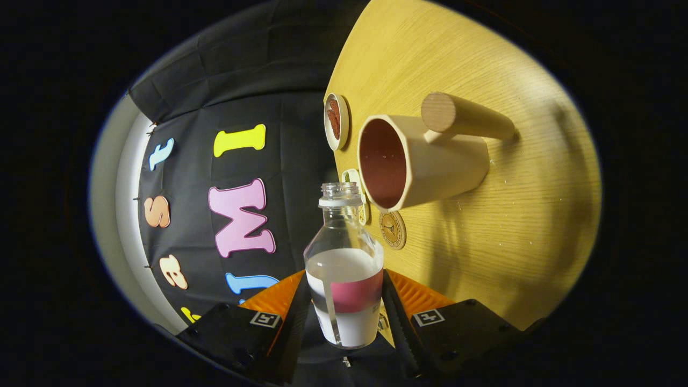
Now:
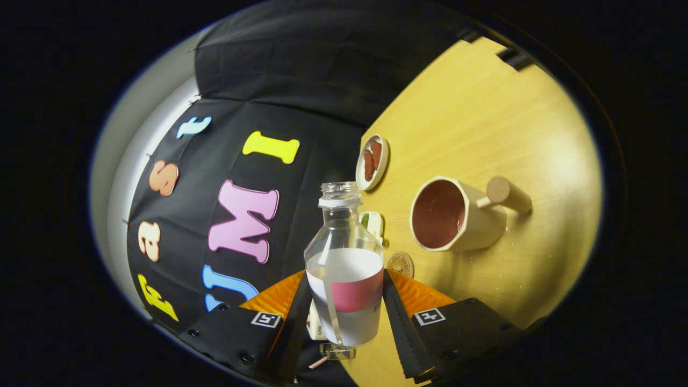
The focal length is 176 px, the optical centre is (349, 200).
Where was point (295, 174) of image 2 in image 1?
[271, 155]
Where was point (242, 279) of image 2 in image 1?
[261, 274]
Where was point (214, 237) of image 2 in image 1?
[222, 244]
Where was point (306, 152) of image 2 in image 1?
[274, 132]
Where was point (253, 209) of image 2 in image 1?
[244, 204]
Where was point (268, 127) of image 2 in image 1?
[230, 123]
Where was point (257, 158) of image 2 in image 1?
[230, 155]
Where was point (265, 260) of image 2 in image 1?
[273, 249]
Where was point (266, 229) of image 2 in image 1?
[263, 218]
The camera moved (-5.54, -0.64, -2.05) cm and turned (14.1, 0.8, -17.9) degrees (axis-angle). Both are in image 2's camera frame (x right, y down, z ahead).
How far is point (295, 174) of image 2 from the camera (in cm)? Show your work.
In image 1: (271, 155)
Lens distortion: too large to triangulate
Estimated depth ≈ 76.1 cm
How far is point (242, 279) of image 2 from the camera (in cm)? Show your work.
In image 1: (261, 274)
Lens distortion: too large to triangulate
Estimated depth ≈ 53.1 cm
